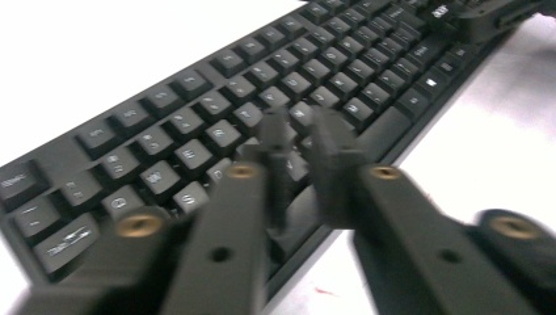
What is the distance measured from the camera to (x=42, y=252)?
4.39 inches

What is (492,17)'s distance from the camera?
184 millimetres

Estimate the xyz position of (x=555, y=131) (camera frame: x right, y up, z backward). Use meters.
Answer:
(0.198, 0.018, -0.202)

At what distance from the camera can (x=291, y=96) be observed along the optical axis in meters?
0.170

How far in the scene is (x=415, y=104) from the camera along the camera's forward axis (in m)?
0.177

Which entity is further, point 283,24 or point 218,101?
point 283,24

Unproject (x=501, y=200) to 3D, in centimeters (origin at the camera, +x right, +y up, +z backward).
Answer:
(13.4, -2.5, -16.9)

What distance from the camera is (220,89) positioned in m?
0.167

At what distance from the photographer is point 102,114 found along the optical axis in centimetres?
15.0

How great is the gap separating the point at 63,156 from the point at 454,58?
0.823 ft

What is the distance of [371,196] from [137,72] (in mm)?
181

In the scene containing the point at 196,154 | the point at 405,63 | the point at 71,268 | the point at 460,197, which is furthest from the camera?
the point at 405,63

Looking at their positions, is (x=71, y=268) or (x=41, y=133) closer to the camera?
(x=71, y=268)

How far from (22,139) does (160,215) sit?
5.89 inches

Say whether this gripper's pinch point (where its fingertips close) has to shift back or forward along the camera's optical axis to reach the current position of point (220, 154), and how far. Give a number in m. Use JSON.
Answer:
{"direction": "forward", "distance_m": 0.037}

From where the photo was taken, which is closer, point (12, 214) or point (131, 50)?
point (12, 214)

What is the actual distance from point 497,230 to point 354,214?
0.034 m

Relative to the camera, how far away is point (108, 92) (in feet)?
0.589

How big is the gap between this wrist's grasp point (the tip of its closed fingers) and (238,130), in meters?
0.055

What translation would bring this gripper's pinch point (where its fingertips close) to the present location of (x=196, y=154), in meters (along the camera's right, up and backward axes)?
(-0.045, -0.003, -0.033)

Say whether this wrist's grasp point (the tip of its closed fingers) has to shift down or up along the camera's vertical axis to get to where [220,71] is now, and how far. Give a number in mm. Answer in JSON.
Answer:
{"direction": "up", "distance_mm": 48}

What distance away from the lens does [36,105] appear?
169mm

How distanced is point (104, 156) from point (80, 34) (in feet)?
0.420

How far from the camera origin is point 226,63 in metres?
0.173

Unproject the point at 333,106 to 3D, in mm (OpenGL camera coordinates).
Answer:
(33, 30, -169)

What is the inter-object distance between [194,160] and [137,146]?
31 millimetres

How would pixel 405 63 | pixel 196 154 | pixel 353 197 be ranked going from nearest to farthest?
pixel 353 197 < pixel 196 154 < pixel 405 63
